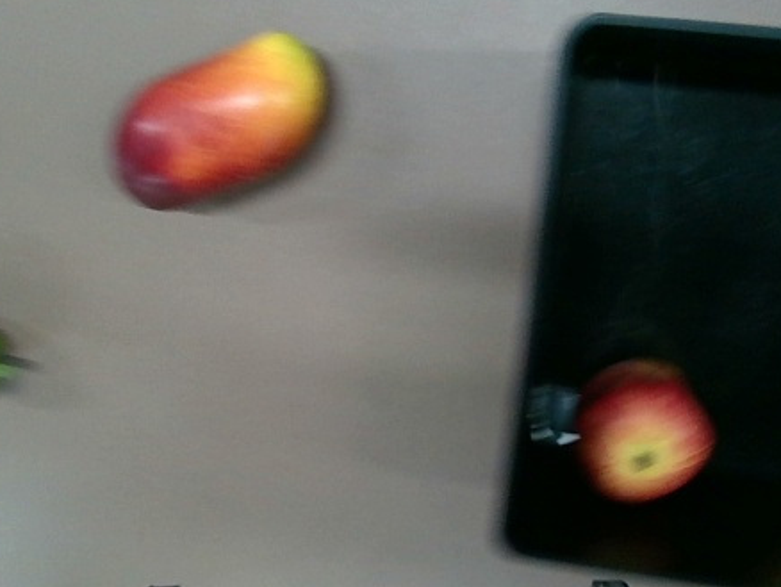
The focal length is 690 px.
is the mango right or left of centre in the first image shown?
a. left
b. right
a
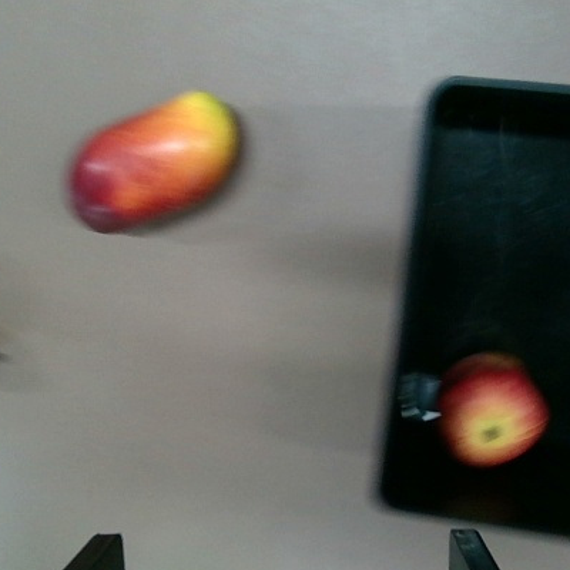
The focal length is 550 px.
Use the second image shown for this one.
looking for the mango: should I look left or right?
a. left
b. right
a
